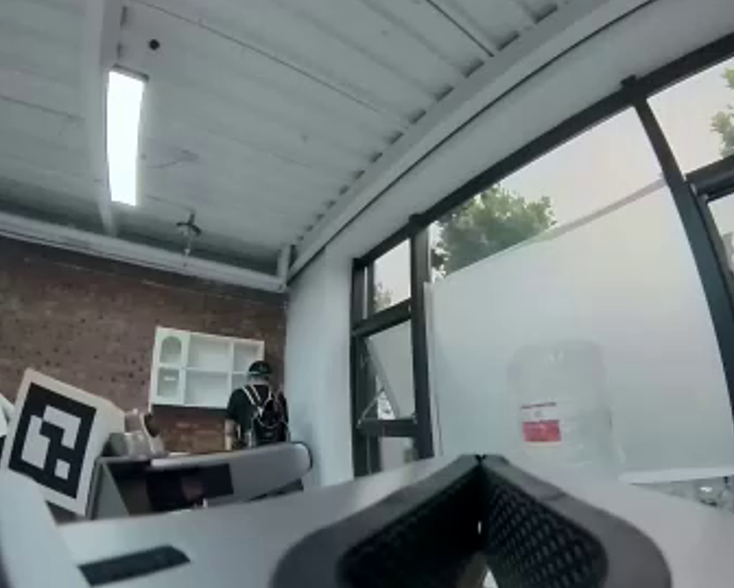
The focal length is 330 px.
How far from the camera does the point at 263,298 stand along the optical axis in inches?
152.80

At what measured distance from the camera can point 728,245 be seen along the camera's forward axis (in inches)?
27.15

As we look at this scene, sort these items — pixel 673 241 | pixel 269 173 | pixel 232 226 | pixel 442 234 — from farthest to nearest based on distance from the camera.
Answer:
pixel 232 226, pixel 269 173, pixel 442 234, pixel 673 241

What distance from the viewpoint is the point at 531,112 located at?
145.4cm

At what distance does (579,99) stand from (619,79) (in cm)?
22.3

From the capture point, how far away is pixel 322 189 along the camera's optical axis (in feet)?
8.977

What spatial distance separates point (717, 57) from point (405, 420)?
2721 mm

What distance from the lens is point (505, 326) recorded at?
1625mm

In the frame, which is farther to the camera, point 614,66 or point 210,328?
point 210,328

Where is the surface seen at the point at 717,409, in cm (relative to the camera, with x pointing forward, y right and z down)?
(66.4, 114.7, 41.5)

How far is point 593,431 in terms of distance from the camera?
630 mm

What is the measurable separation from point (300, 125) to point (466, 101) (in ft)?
3.543

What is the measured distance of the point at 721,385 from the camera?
0.665 meters

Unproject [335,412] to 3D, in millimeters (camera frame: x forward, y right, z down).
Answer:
(2755, -291, 964)

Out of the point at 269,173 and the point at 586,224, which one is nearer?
the point at 586,224

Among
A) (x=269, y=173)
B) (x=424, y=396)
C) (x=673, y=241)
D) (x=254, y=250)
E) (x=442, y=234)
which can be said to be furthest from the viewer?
(x=254, y=250)

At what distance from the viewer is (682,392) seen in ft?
2.603

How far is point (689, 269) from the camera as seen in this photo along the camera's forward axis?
2.745ft

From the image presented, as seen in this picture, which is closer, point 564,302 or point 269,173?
point 564,302

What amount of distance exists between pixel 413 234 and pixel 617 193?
1478mm

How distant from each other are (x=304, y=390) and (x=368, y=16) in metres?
2.855

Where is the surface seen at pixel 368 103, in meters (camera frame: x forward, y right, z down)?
(1.900, -0.049, -1.133)

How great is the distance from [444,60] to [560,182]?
91.3cm
